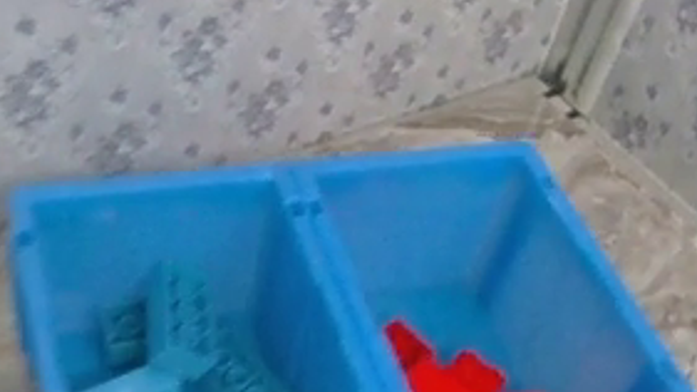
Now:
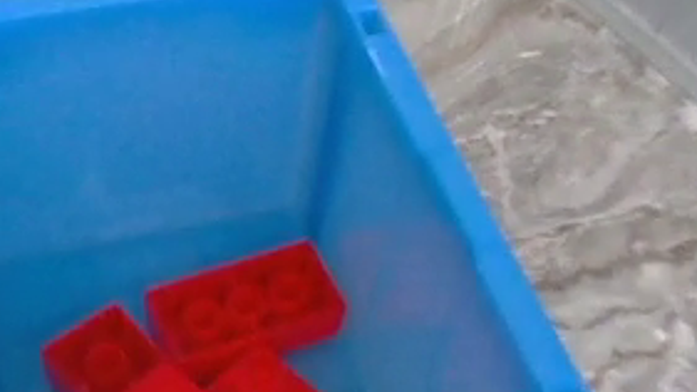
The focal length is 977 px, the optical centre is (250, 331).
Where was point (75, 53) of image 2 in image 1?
[388, 188]
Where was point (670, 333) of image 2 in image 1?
[693, 367]
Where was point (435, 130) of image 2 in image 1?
[586, 239]
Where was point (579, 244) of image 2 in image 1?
hidden
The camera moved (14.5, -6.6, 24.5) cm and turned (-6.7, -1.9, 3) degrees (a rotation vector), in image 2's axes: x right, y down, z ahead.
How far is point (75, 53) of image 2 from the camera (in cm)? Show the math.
In image 1: (388, 188)
Lens distortion: small
Corrected for the turn = (388, 188) rotated by (6.7, 1.9, -3) degrees = (414, 59)
Disparity in x = 414 − 75 = 339 px
Pixels from centre = 414 − 250 = 164 px
Depth = (focal length × move right − pixels from centre × move ahead) / disparity = (977 × 14.5 − 164 × 24.5) / 339 = (14166.5 − 4018) / 339 = 10148.5 / 339 = 29.9 cm
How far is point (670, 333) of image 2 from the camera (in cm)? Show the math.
In image 1: (693, 367)
Lens distortion: small
Corrected for the turn = (693, 367) rotated by (6.7, 1.9, -3) degrees = (733, 228)
Disparity in y = 228 − 333 = -105 px
Pixels from centre = 228 − 331 = -103 px
Depth = (focal length × move down − pixels from centre × move ahead) / disparity = (977 × (-6.6) − (-103) × 24.5) / (-105) = (-6448.2 − (-2523.5)) / (-105) = -3924.7 / (-105) = 37.4 cm
